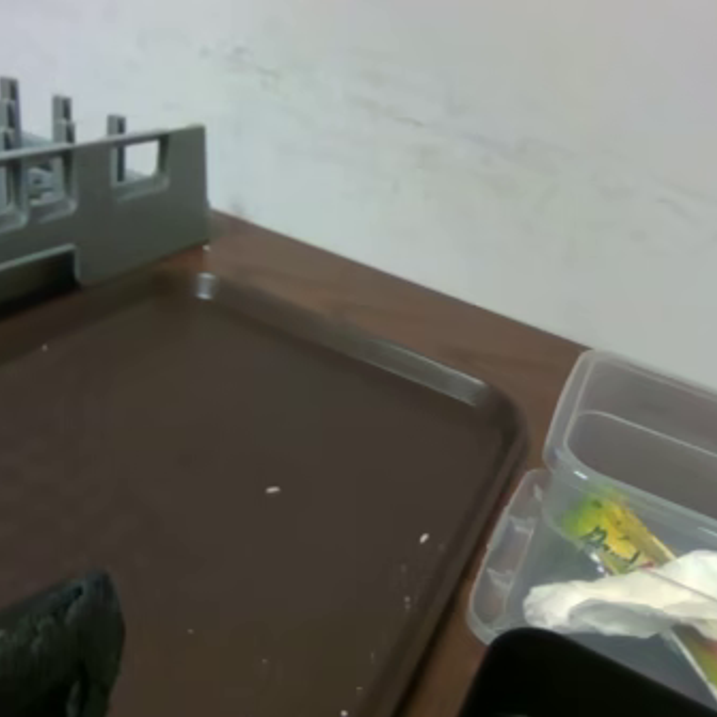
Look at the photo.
the brown tray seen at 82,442 offset from the gripper tips along pointing direction (meters): 0.233
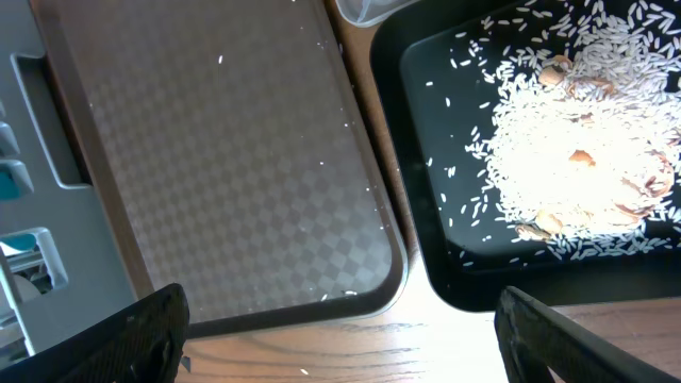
the black tray seen at 415,38 offset from the gripper tips along pointing direction (meters): 0.179
